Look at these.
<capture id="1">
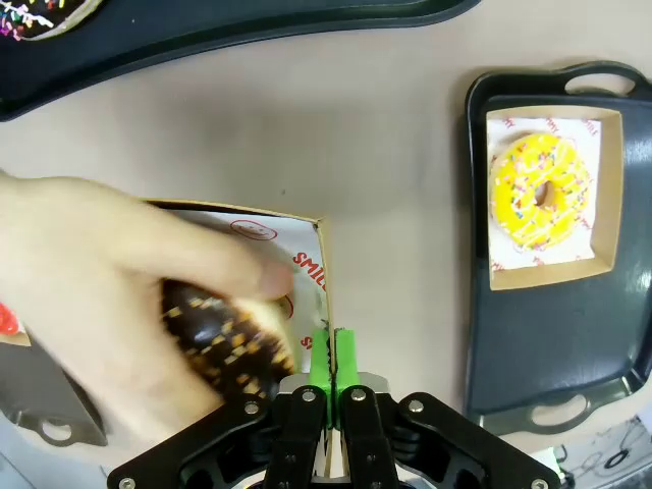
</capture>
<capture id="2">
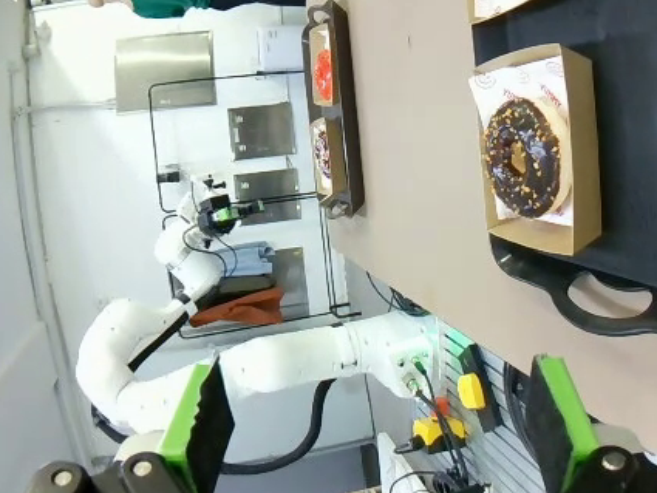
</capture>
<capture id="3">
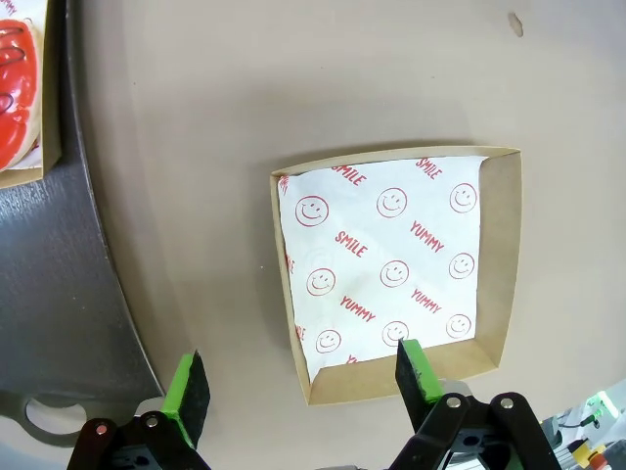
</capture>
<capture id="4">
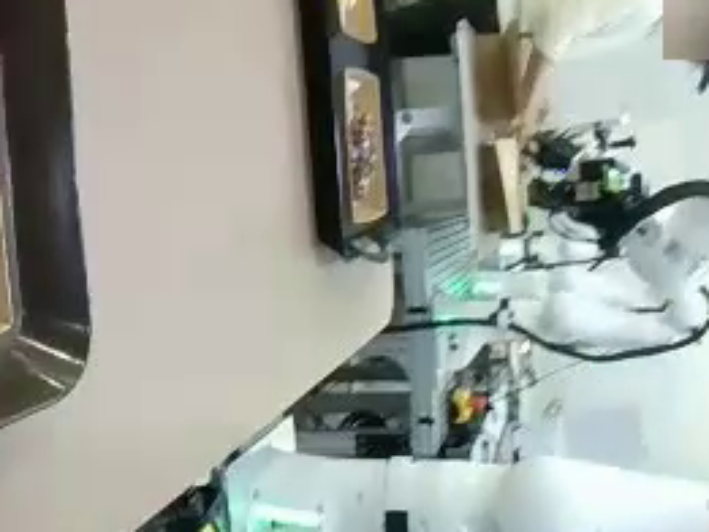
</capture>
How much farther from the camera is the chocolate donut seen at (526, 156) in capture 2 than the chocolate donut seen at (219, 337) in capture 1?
25.2 centimetres

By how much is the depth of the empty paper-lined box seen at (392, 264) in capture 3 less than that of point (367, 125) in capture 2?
65.8 centimetres

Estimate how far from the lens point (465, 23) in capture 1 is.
23.1 centimetres

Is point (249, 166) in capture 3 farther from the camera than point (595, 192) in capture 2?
no

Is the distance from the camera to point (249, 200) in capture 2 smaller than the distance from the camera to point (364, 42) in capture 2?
no

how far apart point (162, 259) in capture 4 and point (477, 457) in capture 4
245.3 centimetres

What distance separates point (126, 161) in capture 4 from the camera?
55.4 centimetres

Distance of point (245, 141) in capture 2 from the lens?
426.8 centimetres

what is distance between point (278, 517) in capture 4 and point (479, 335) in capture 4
179.0 centimetres

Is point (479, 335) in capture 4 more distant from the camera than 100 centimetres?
yes

